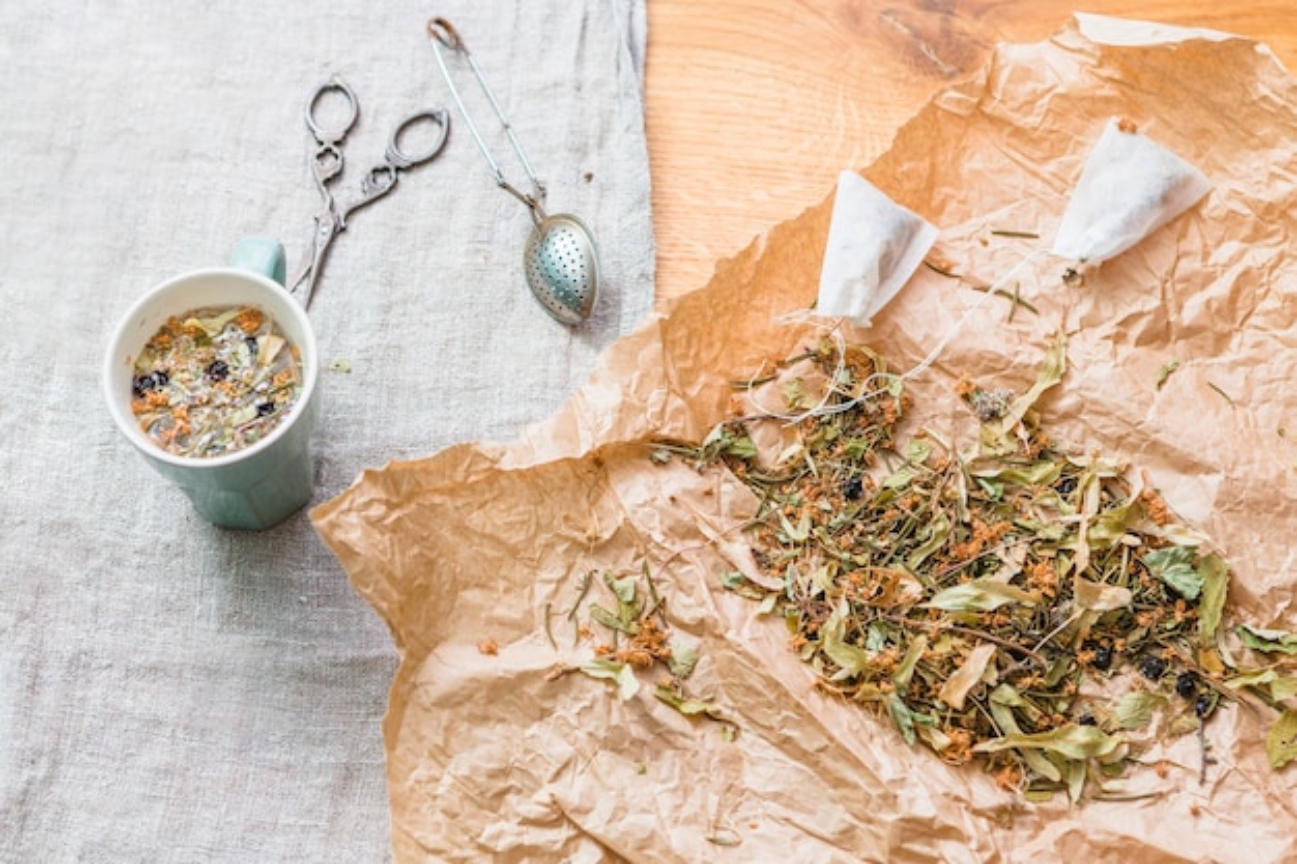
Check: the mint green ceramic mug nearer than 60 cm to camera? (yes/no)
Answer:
No
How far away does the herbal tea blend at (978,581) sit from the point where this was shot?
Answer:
Roughly 83.2 cm
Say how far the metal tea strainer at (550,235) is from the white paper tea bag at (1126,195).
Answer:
Roughly 25.1 cm
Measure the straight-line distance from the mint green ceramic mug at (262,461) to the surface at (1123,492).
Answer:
Roughly 35.5 cm
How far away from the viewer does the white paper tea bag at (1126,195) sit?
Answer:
Roughly 86.6 cm
